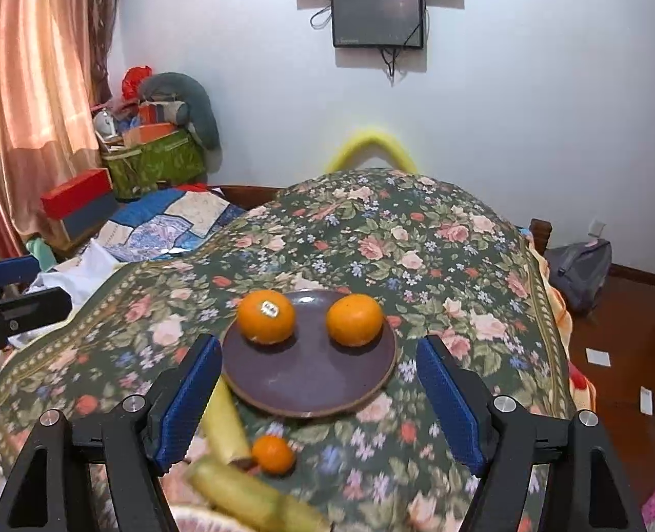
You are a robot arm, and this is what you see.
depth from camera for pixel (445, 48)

42.2 inches

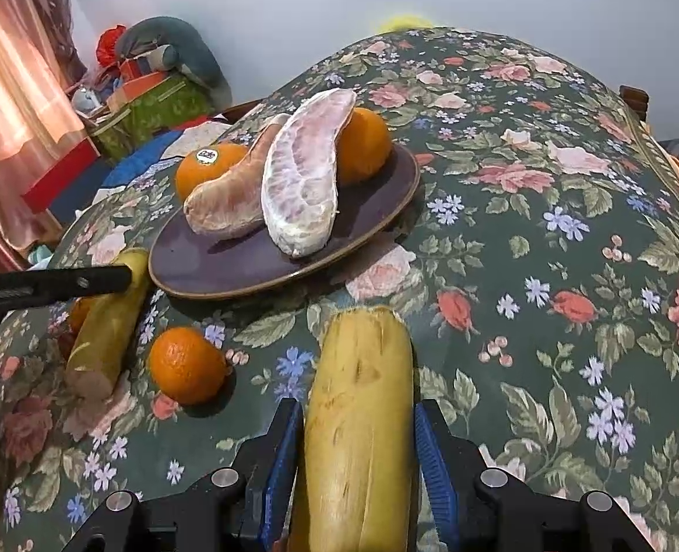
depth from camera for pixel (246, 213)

9.2 inches

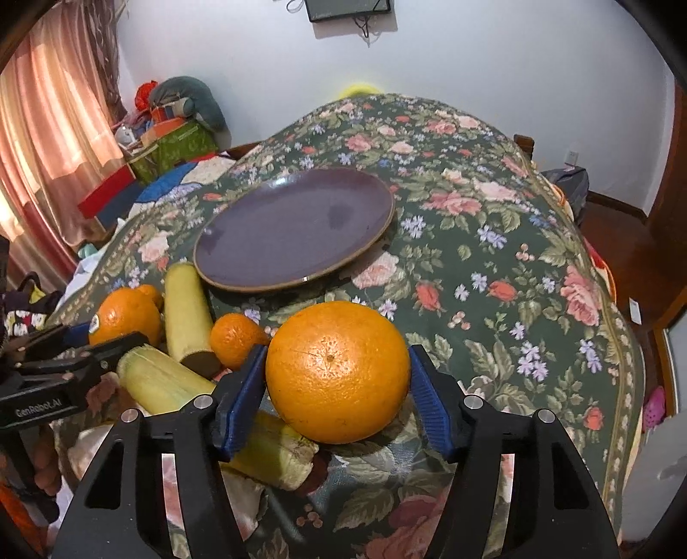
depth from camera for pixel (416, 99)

19.2 inches

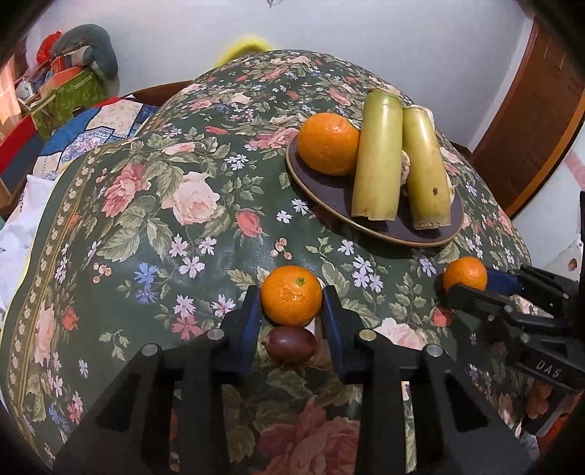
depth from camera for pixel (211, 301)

4.7 inches

